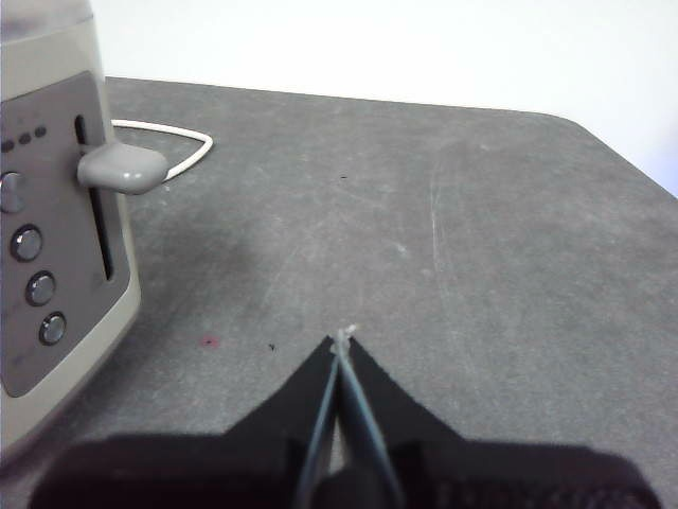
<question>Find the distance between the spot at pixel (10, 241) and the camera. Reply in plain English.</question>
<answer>From the lens, the spot at pixel (10, 241) is about 0.168 metres away.</answer>
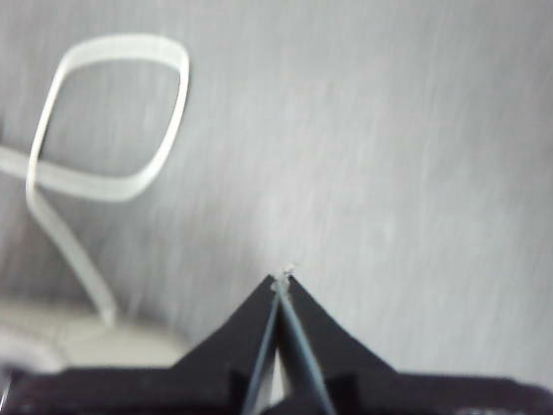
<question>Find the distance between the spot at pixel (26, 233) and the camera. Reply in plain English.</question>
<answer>From the lens, the spot at pixel (26, 233) is about 0.467 metres away.</answer>
